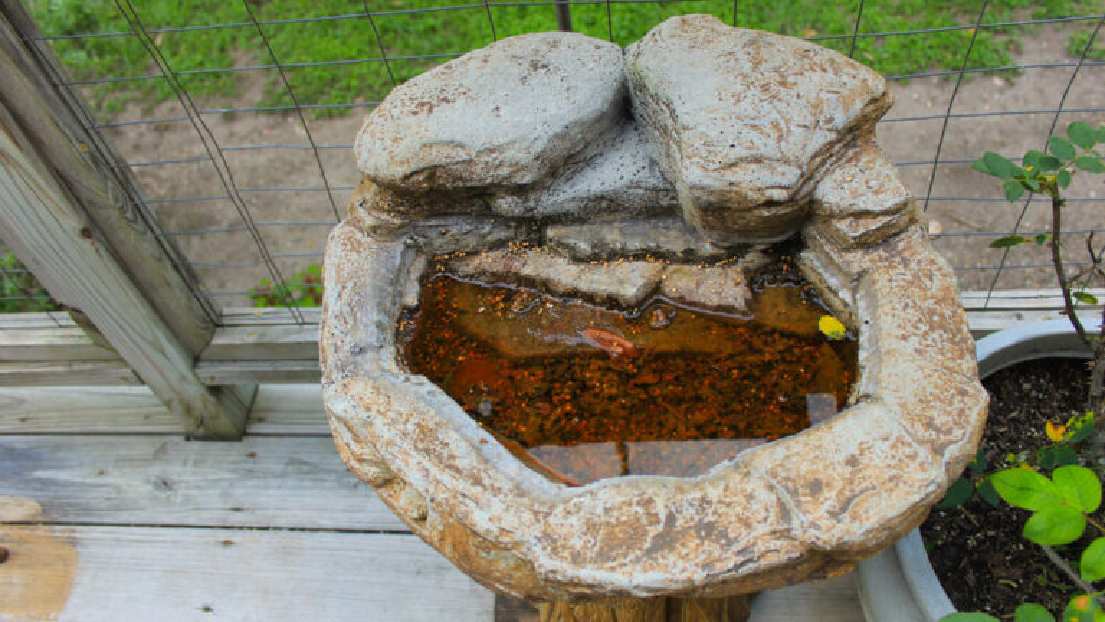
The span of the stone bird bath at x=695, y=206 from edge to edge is 0.46 m.
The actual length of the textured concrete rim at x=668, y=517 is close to 0.41 m.
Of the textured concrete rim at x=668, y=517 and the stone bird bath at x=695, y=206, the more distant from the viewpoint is the stone bird bath.
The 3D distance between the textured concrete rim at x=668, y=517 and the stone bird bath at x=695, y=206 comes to 0.26 m.
